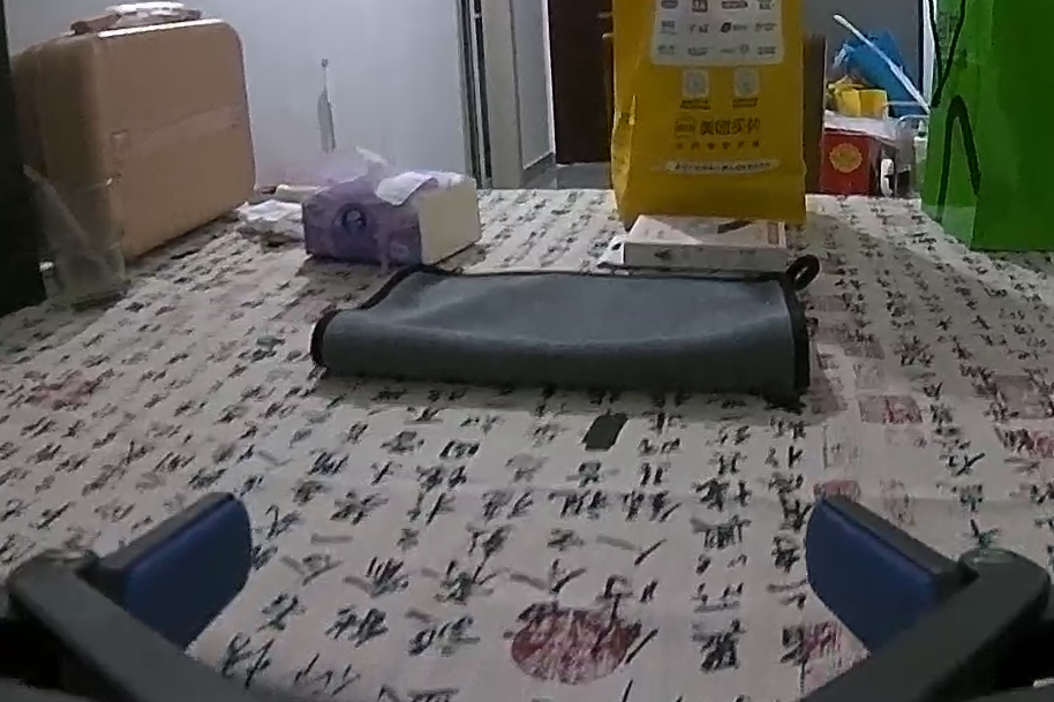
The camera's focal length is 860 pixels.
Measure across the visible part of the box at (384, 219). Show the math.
Real span ≈ 15.8 cm
Opposite edges: (303, 219), (479, 219)
Apparent span = 479 − 303 = 176 px
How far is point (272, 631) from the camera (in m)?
0.29
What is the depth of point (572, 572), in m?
0.32
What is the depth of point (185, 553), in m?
0.10
